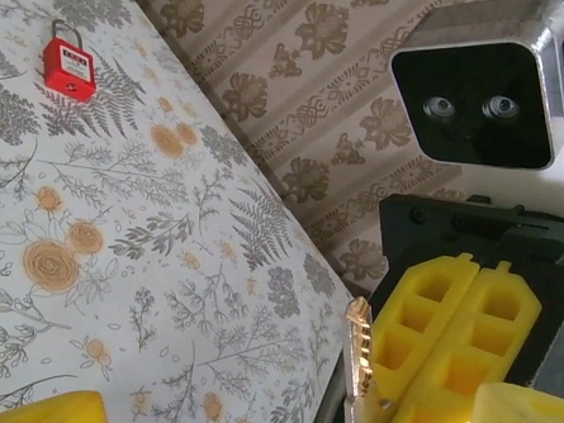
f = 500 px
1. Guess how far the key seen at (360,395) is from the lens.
I'd say 118 mm.
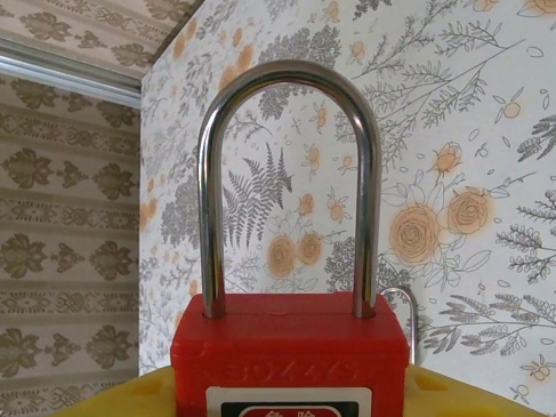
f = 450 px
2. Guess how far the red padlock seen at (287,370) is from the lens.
I'd say 72 mm.
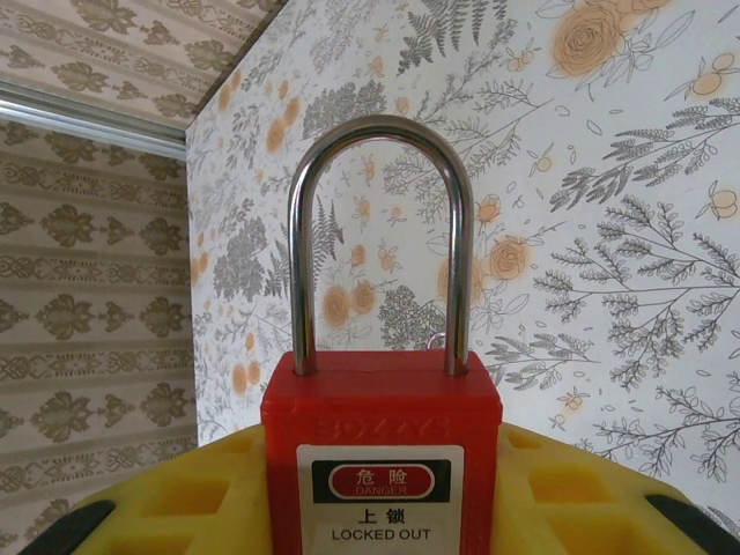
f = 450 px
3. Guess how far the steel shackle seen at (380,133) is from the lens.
I'd say 69 mm.
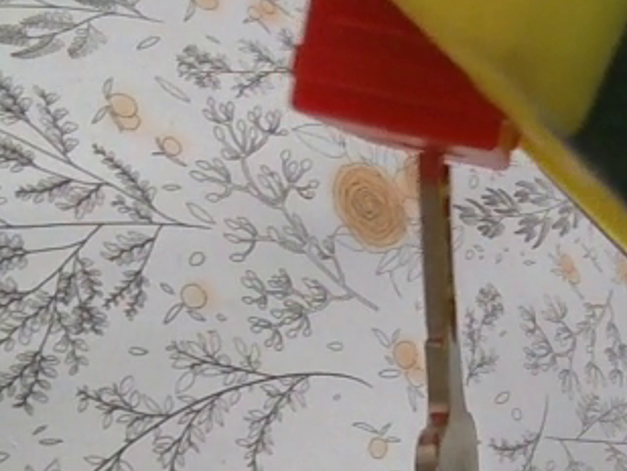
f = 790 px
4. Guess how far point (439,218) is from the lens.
I'd say 82 mm.
